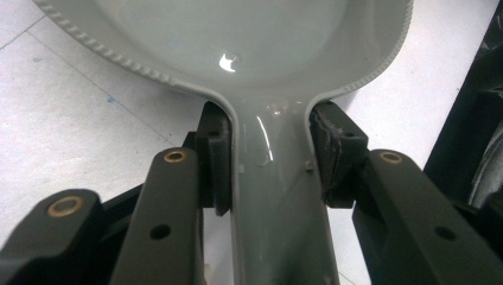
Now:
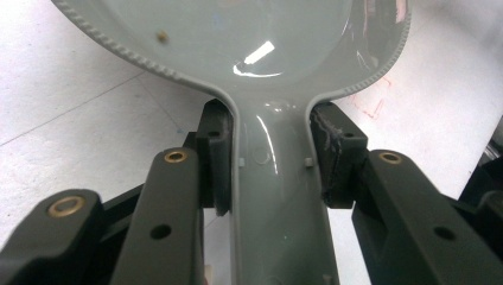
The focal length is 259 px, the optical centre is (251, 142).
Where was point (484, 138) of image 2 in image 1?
[473, 45]
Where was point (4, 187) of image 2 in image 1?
out of view
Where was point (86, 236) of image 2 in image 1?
on the gripper
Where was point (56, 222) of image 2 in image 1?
on the gripper
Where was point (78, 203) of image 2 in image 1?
on the gripper
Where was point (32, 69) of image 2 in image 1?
out of view
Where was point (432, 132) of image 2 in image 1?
[419, 47]
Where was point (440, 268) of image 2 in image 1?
on the gripper
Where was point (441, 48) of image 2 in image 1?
out of view
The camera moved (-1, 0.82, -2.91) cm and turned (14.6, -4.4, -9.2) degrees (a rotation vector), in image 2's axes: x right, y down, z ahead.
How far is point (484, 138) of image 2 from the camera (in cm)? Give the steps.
In image 1: (473, 45)
Lens distortion: small
Without the rotation = (473, 45) rotated by (-14.6, 4.4, 9.2) degrees = (507, 149)
Shift in x = 507 - 484 = 23 px
Pixels from centre = 507 - 251 = 256 px
Depth = (focal length * move right - pixels from centre * move ahead) / shift = (259 * (-1) - 256 * (-2.91)) / 23 = (-259 - (-744.96)) / 23 = 485.96 / 23 = 21.1 cm
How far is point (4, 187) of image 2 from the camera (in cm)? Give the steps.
In image 1: out of view, so can't triangulate
Depth ≈ 11.4 cm
